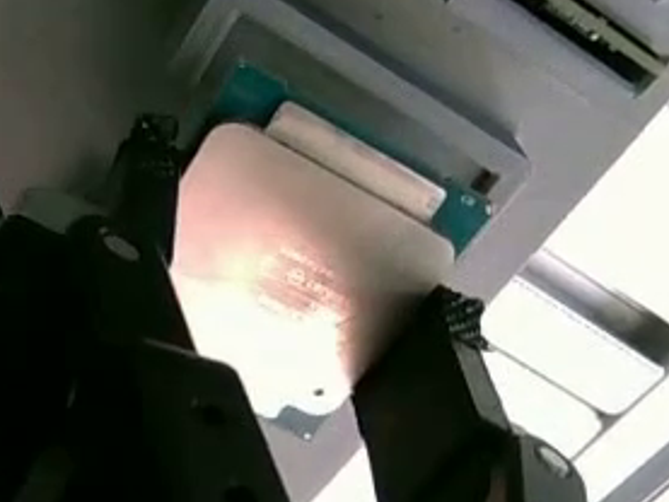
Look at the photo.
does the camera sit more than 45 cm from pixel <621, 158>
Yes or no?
No.
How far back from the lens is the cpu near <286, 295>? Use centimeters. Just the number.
15
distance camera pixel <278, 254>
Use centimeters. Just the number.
14
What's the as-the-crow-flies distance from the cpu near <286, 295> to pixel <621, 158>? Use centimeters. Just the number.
7
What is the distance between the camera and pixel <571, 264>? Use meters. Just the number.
0.19
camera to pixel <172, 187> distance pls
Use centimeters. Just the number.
13
